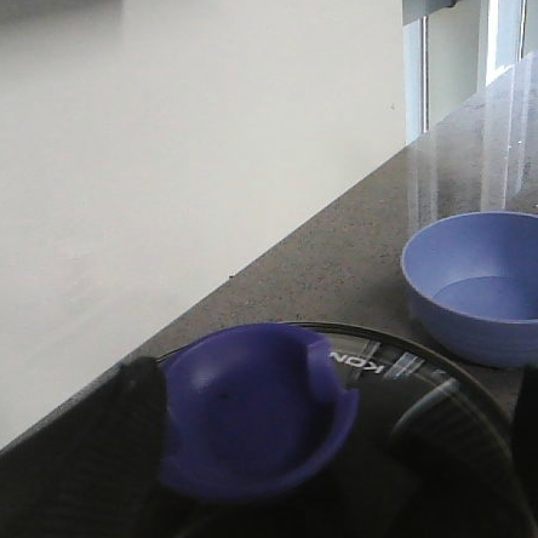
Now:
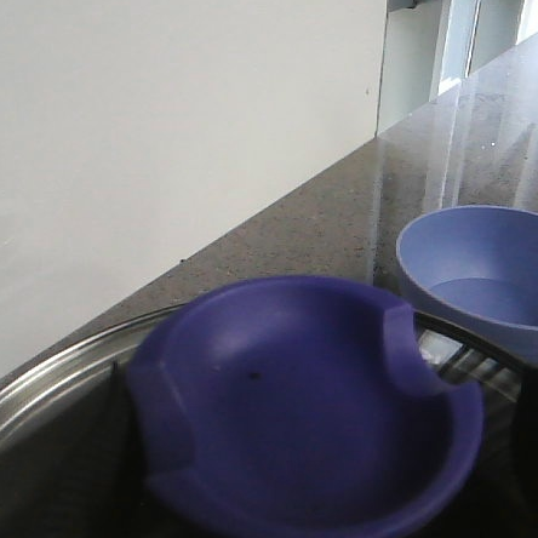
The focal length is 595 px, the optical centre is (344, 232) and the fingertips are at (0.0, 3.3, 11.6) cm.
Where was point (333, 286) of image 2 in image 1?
[277, 330]
